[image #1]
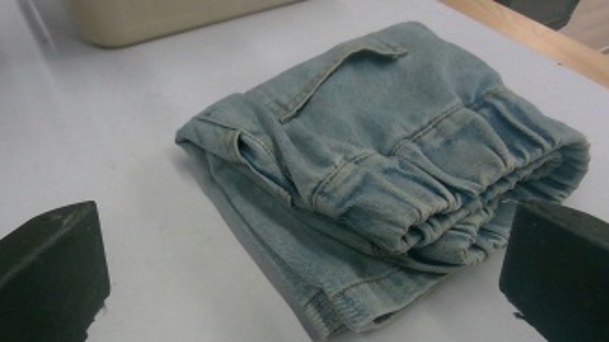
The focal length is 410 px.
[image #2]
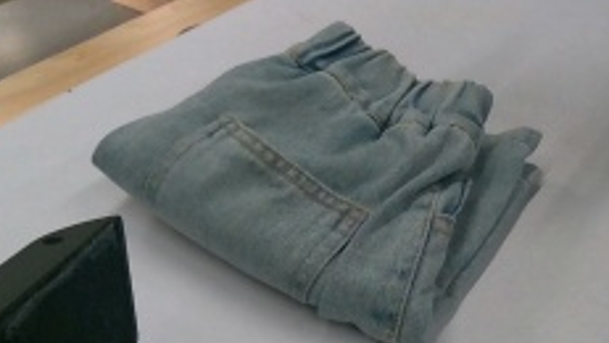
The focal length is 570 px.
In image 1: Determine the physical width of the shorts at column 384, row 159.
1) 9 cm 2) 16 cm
2)

